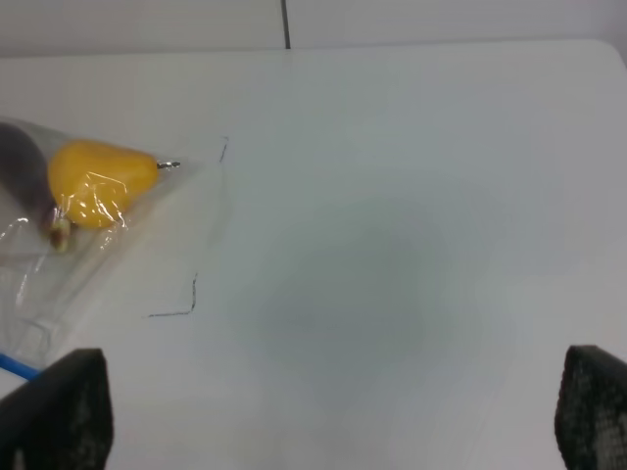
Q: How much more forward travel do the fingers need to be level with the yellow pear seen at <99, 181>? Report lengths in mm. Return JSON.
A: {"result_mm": 379}
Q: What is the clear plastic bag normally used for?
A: holding and carrying things
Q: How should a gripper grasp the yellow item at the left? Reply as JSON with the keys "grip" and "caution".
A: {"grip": "close gently around its rounded body", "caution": "the clear plastic around it may slip or snag"}
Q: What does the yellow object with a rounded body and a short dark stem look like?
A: It looks like a pear, either real or a toy one.
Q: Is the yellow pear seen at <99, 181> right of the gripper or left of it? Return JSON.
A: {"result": "left"}
